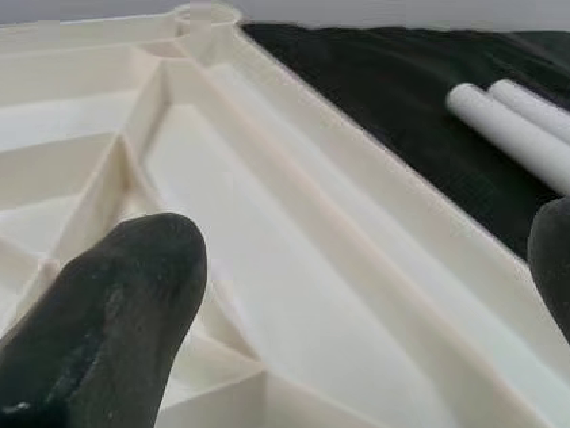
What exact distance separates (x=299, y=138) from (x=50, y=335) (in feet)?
0.776

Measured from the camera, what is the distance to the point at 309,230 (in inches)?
9.17

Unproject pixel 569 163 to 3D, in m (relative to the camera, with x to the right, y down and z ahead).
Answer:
(0.175, -0.031, 0.328)

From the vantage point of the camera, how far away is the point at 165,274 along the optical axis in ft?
0.274

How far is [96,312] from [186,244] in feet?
0.101

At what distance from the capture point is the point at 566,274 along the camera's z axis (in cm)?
8.7

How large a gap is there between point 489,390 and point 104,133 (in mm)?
181

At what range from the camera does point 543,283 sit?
0.096 m

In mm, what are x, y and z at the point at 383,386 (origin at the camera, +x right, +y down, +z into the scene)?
(31, 55, 175)

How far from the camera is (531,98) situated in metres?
0.392

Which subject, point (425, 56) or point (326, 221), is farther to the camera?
point (425, 56)

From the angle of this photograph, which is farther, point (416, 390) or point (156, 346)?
point (416, 390)

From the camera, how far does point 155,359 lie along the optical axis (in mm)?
81

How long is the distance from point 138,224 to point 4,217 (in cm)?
15.1

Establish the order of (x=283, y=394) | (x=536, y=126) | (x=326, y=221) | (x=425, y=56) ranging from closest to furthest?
(x=283, y=394)
(x=326, y=221)
(x=536, y=126)
(x=425, y=56)

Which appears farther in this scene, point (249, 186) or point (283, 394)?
point (249, 186)

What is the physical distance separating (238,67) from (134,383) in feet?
1.017

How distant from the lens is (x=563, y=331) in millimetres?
90

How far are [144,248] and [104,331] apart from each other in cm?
2.0

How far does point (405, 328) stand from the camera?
0.192 meters

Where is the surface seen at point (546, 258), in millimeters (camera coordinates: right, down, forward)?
(46, 8, 94)

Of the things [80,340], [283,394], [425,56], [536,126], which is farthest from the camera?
[425,56]

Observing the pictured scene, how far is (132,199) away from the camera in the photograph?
0.237 meters
